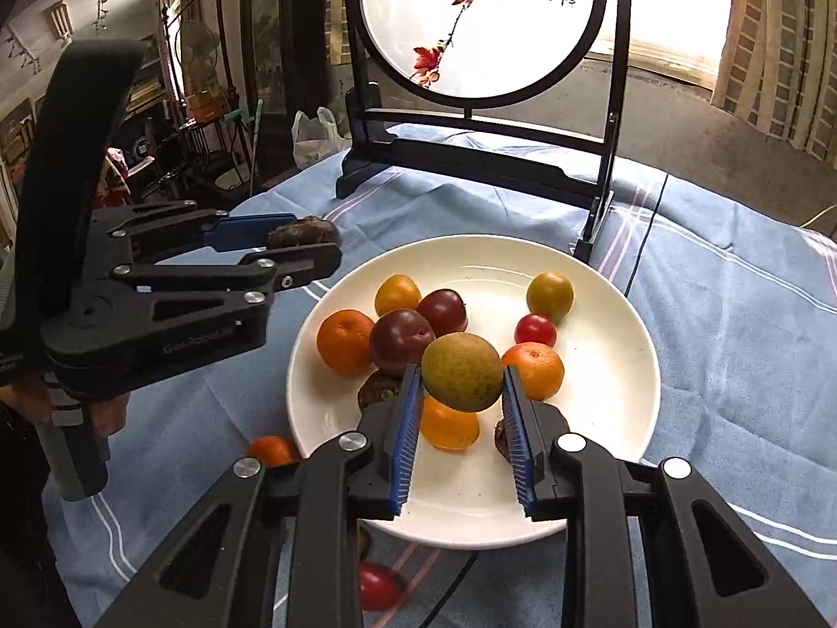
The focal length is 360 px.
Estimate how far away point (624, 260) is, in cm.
34.9
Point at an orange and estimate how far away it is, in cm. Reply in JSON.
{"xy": [539, 365], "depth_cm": 21.0}
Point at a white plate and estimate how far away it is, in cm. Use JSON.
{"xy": [462, 503], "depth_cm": 17.6}
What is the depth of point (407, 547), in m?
0.162
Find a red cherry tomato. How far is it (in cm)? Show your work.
Location: (536, 329)
Endpoints: (515, 328), (555, 331)
Size in pixels = sqrt((555 - 515)^2 + (331 - 328)^2) = 40 px
Physical size ≈ 2.9 cm
Depth = focal length * physical size / size in pixels = 360 * 2.9 / 40 = 26.1 cm
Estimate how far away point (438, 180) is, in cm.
48.1
